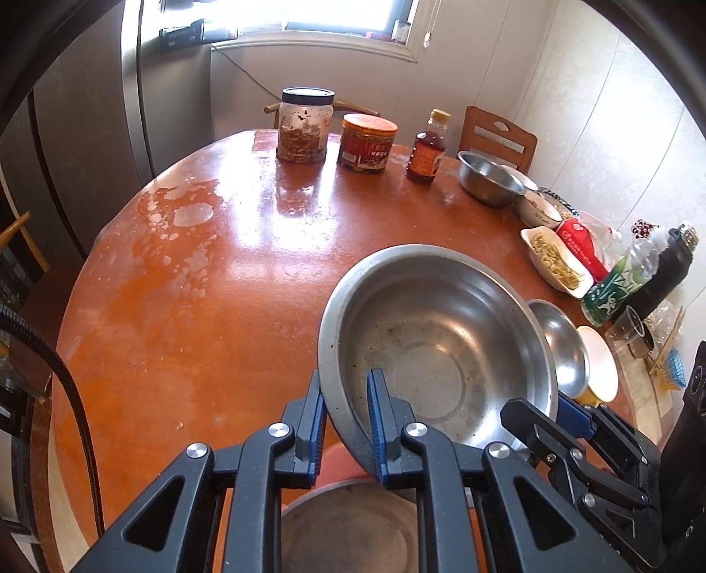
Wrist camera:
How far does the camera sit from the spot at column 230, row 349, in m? Around 0.226 m.
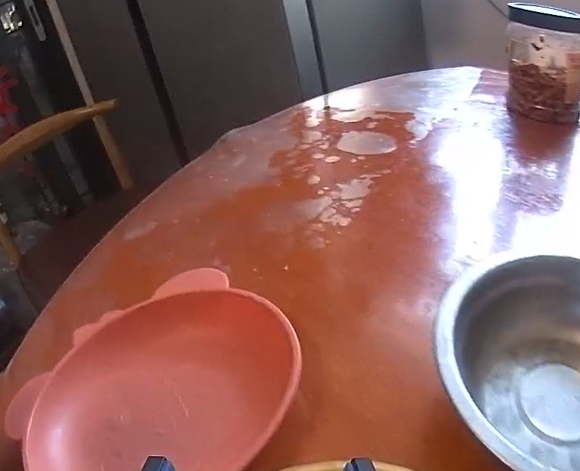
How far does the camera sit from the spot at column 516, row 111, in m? Around 0.511 m.
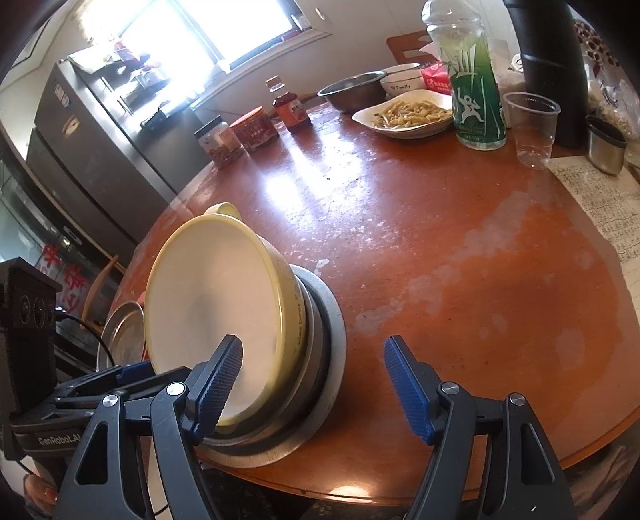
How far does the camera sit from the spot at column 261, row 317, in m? Around 0.132 m.
